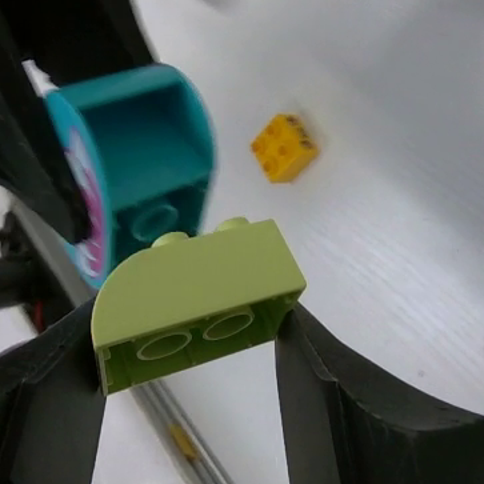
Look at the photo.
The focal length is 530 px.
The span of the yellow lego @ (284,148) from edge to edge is 35 millimetres.
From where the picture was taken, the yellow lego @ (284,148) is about 323 millimetres away.
